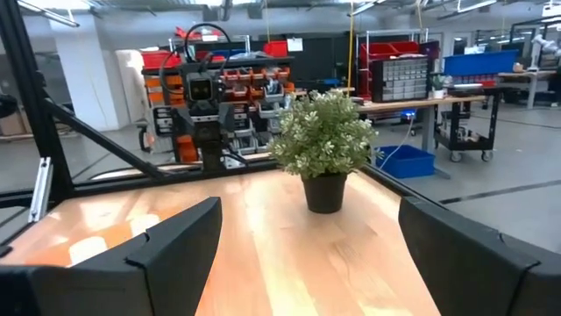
The camera's distance to point (119, 23) comes out to 489 centimetres.
Point (25, 55) lies at roughly 58 centimetres from the camera.
The camera's distance to point (464, 214) comes out to 204 centimetres.
Point (473, 262) has a depth from the camera of 7 centimetres.
From the lens, point (398, 104) is about 256 centimetres away.
